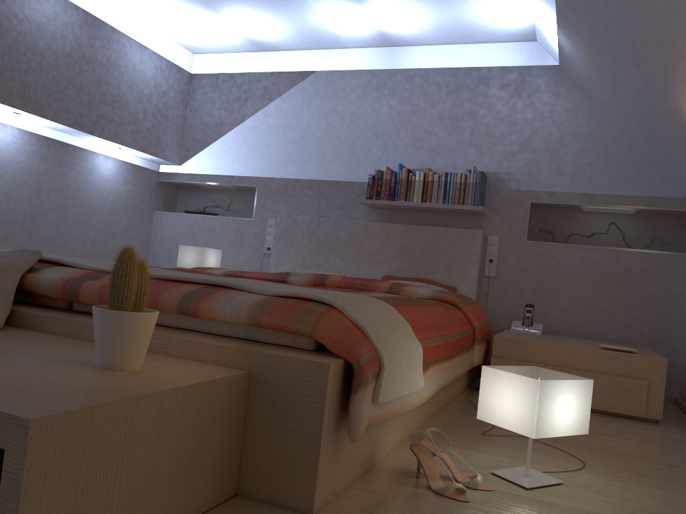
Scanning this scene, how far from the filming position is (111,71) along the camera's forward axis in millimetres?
4423

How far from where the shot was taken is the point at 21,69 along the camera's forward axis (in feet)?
12.2

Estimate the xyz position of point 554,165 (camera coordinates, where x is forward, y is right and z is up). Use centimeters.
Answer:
(414, 147, 64)

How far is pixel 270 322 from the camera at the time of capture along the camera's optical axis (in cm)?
156

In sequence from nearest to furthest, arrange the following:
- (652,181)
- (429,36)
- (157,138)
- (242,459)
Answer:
(242,459)
(652,181)
(429,36)
(157,138)

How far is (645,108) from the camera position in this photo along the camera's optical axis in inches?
128

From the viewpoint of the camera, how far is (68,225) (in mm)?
4467

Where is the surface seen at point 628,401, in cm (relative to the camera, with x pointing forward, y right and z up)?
(302, 145, -74)

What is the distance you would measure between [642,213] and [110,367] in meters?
3.94

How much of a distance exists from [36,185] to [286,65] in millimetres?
2157

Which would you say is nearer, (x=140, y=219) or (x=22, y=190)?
(x=22, y=190)

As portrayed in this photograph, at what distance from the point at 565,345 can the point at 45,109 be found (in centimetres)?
355

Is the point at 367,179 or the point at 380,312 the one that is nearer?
the point at 380,312

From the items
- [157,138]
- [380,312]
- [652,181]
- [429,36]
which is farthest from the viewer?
[157,138]

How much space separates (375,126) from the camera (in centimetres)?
464

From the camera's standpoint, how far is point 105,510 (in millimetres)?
1041

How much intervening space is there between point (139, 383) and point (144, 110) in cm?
404

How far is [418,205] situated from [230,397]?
3.04 m

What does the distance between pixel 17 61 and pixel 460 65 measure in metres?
3.00

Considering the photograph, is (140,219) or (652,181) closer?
(652,181)

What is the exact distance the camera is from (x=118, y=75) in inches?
177

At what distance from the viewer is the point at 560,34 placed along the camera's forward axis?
143 inches

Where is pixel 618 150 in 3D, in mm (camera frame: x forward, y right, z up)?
(3998, 1855, 715)
